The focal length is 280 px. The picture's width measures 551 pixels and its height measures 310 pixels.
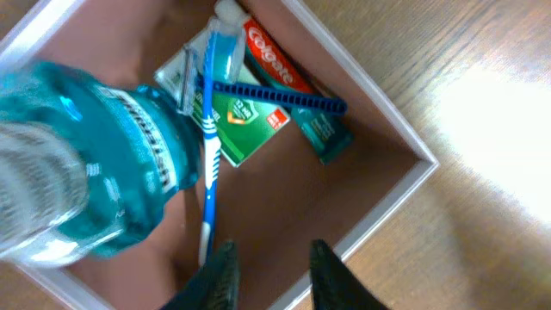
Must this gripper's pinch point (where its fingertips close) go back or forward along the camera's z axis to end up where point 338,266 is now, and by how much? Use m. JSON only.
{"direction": "back", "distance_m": 0.023}

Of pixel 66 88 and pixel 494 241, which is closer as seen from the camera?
pixel 66 88

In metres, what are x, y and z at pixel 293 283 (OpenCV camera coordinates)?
(0.010, 0.077, 0.169)

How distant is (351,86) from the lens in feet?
0.521

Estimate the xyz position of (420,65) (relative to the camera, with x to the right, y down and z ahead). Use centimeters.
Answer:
(12.3, -7.7, 23.6)

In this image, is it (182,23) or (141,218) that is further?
(182,23)

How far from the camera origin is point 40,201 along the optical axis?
7.1cm

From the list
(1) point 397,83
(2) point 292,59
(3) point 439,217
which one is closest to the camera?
(2) point 292,59

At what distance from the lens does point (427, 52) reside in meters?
0.235

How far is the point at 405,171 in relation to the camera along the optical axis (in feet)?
0.535

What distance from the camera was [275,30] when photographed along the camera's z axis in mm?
187

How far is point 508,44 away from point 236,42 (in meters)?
0.236

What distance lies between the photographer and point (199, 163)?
0.697ft

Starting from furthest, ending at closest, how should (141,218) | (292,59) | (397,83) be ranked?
(397,83) → (292,59) → (141,218)

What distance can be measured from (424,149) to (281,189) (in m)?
0.121

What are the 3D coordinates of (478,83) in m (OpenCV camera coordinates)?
(0.177, -0.063, 0.242)

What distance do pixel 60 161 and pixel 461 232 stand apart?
30.7 cm

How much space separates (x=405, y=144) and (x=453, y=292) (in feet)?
0.665

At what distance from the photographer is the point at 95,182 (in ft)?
0.316

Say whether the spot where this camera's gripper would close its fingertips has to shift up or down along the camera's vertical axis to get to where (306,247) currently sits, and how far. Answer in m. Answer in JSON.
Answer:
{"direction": "down", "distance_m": 0.030}

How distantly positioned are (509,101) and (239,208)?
257 mm

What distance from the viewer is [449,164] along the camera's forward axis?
251 millimetres

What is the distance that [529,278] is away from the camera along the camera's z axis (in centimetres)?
27.4

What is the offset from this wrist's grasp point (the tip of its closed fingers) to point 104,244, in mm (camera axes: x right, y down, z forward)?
(-65, 0, 11)

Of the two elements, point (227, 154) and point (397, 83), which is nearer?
point (227, 154)

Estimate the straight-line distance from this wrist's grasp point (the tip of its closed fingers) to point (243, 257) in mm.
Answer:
160

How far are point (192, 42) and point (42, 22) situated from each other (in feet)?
0.271
